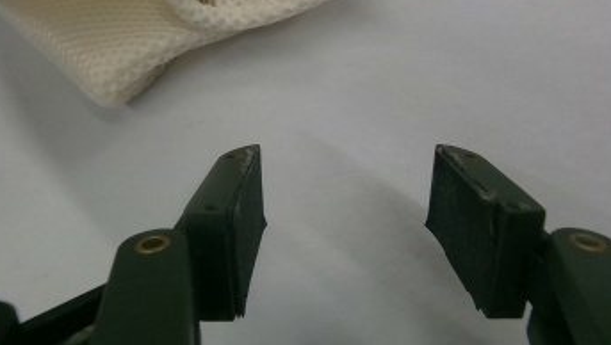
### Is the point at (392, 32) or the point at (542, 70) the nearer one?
The point at (542, 70) is closer.

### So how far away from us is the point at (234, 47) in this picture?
Depth: 17.1 cm.

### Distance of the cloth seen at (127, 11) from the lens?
Close to 15.7 cm.

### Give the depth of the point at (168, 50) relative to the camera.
Its depth is about 15.2 cm.

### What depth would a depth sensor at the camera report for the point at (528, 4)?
Depth: 14.9 cm.

